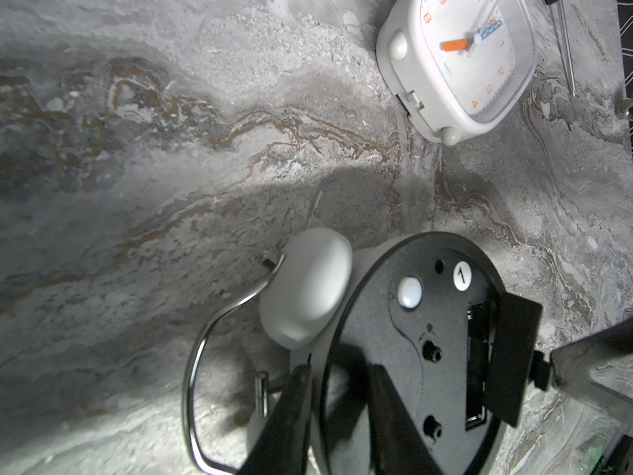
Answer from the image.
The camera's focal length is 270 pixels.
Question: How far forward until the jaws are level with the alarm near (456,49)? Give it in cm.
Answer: 11.7 cm

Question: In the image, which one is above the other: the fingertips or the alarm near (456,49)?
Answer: the alarm near (456,49)

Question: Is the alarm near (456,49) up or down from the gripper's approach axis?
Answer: up

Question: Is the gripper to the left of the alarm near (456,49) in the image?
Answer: yes

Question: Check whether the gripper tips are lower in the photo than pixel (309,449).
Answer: no

